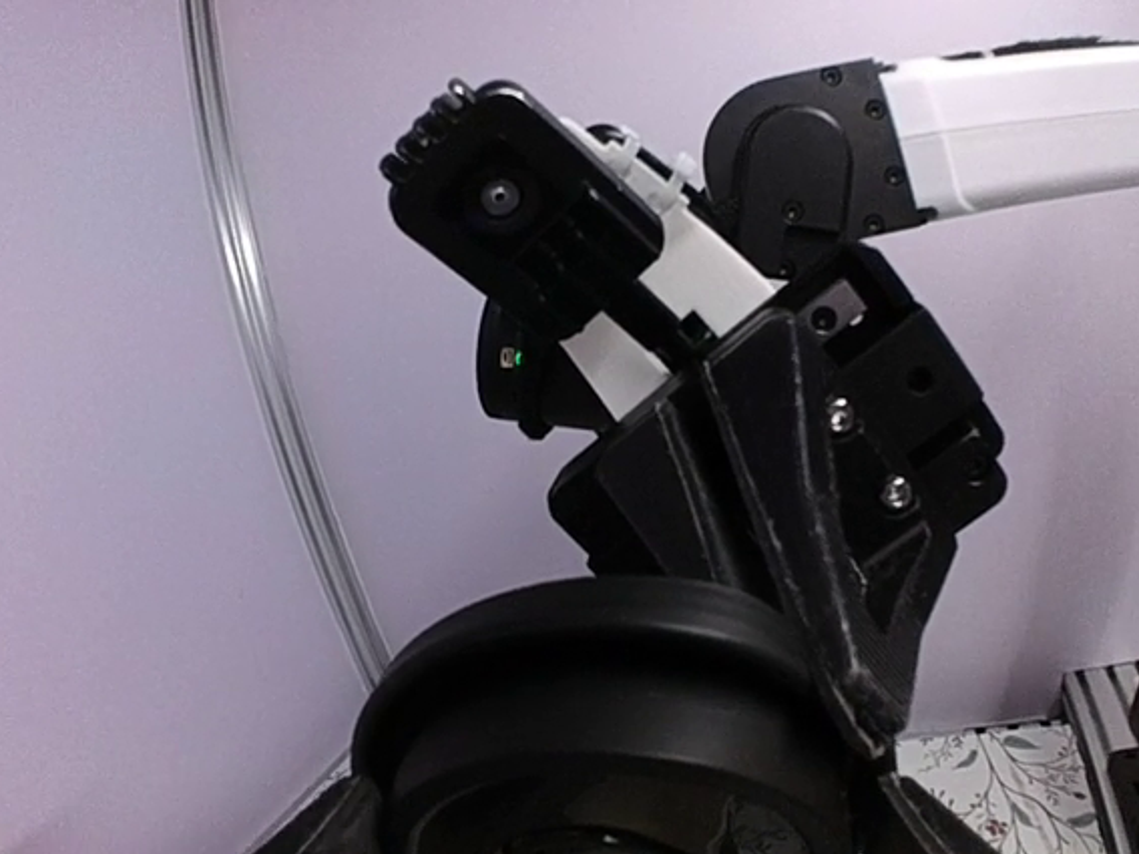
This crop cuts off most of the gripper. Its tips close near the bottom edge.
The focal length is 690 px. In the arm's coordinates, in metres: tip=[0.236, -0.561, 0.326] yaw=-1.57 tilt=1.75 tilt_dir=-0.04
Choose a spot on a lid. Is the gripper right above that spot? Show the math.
Lid: pixel (609, 764)
Where the gripper would land: (625, 819)
Offset right in the picture ≈ 0.003 m
Offset up in the picture ≈ -0.015 m, after correcting for the viewing angle (in raw pixels, the point is above the landing spot)
Picture right, in the arm's axes = (cos(yaw), sin(yaw)) = (cos(-1.57), sin(-1.57)) = (0.001, -1.000)
Picture up, in the arm's axes = (-sin(yaw), cos(yaw)) = (1.000, 0.001)
Move = offset right * picture right + offset up * picture up = 0.003 * (0.001, -1.000) + (-0.015) * (1.000, 0.001) = (-0.015, -0.003) m
Goal = tip + move = (0.236, -0.561) + (-0.015, -0.003) = (0.221, -0.564) m
Distance to move = sqrt((-0.015)^2 + (-0.003)^2) = 0.015 m
Lined up (within 0.02 m)? 0.015 < 0.02, so yes
